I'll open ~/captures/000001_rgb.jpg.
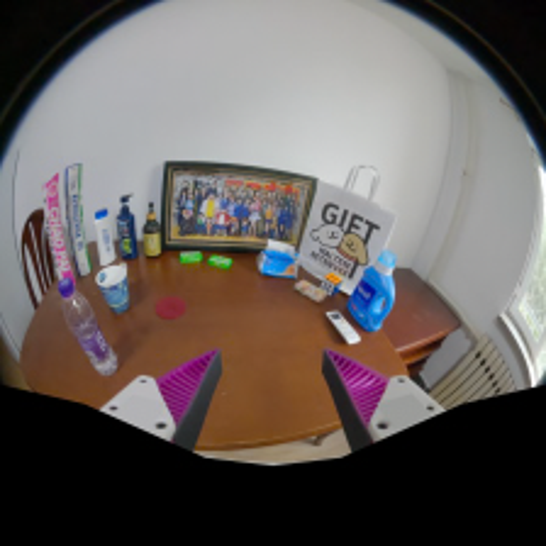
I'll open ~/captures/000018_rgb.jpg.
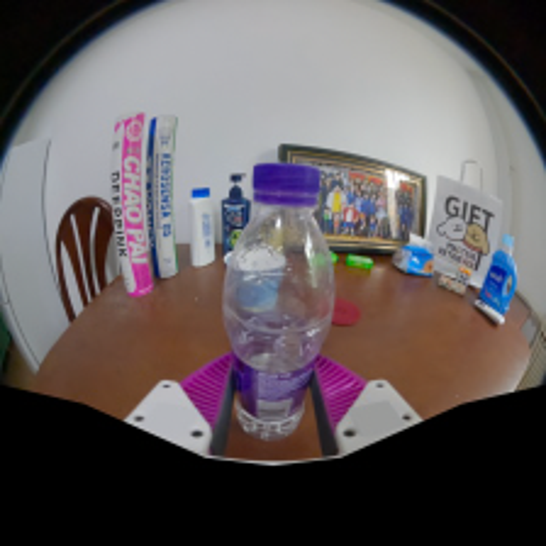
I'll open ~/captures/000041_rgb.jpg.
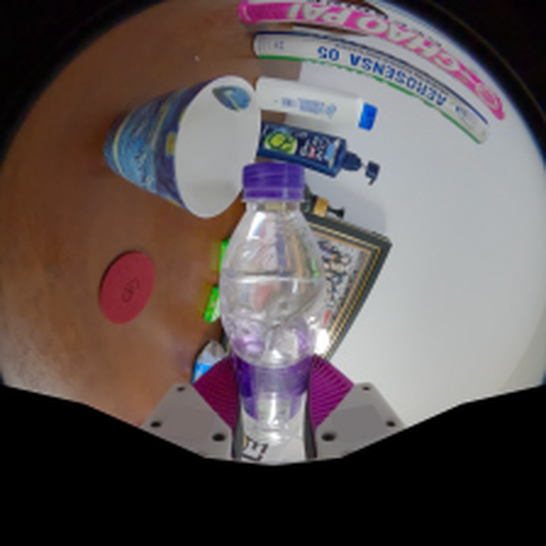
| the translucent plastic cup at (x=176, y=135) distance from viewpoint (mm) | 71 |
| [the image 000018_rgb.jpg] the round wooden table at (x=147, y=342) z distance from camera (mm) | 274 |
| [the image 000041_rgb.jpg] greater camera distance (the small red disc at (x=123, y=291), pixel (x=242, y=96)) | small red disc at (x=123, y=291) |
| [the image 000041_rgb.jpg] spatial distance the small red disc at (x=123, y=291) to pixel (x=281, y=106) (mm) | 368 |
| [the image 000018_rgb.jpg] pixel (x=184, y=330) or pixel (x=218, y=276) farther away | pixel (x=218, y=276) |
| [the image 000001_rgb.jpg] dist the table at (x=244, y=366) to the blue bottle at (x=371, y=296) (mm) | 406 |
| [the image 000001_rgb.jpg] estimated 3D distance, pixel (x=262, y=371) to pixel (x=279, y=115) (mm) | 861 |
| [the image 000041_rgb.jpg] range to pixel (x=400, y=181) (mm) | 428 |
